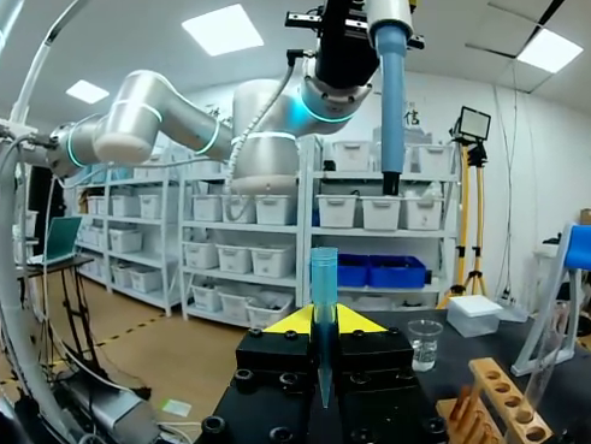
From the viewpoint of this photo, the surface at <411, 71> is 216.7 centimetres away.
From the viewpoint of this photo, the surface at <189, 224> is 218.2 centimetres away.
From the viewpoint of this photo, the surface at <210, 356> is 161.1 centimetres away.
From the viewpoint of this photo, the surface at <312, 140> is 189.4 centimetres away.
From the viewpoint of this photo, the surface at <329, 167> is 207.7 centimetres away.
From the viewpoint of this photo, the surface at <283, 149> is 35.0 centimetres away.
